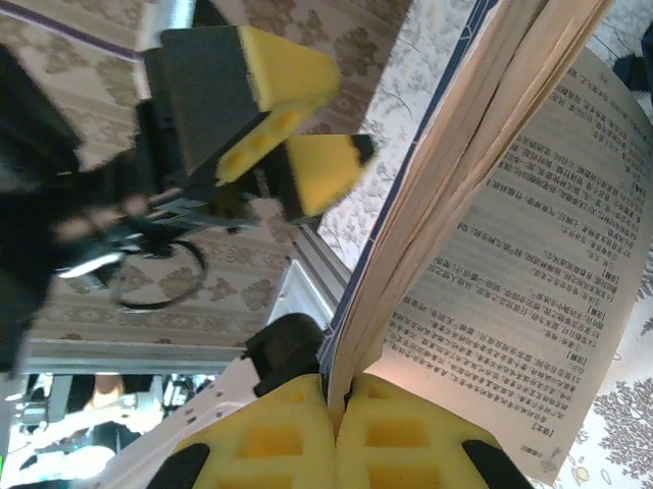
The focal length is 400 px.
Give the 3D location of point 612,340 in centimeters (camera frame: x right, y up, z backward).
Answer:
(12.5, -4.3, -17.4)

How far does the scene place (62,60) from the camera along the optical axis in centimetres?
44.9

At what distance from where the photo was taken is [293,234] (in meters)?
0.68

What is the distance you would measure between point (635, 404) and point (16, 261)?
0.36m

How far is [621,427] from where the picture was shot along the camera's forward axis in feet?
0.80

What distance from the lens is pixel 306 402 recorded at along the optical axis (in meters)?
0.08

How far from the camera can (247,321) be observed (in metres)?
0.72

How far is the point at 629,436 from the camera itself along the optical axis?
0.24 m

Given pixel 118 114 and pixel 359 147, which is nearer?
pixel 359 147

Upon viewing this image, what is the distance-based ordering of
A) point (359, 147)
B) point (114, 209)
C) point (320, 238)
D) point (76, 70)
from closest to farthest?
point (114, 209) < point (359, 147) < point (76, 70) < point (320, 238)

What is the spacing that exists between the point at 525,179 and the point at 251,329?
0.64m

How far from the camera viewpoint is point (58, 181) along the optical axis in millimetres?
209

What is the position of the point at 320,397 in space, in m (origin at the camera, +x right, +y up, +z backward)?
(-0.002, -0.030, -0.079)

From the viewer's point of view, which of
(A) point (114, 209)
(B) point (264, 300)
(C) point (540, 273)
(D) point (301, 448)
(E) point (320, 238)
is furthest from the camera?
(B) point (264, 300)

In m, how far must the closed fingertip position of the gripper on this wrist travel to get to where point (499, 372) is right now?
0.09

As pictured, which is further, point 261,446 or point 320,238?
point 320,238

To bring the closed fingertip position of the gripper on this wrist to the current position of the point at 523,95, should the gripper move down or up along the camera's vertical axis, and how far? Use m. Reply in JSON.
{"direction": "up", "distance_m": 0.063}

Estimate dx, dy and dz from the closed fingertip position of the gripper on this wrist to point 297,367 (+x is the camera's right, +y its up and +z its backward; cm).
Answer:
(-2.8, -6.6, -23.7)

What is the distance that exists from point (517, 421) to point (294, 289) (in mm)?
508

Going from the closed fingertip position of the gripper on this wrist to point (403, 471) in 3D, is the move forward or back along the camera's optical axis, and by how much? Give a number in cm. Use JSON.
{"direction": "back", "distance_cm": 3.6}

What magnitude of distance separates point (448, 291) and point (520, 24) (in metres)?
0.11

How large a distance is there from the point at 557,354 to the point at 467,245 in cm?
6.1

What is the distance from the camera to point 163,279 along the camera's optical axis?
24.10 inches

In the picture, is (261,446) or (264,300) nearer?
(261,446)

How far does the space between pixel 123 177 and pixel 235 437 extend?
0.584ft

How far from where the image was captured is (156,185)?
6.02 inches

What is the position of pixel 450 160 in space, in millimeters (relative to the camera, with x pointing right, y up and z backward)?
(22, 16, -74)
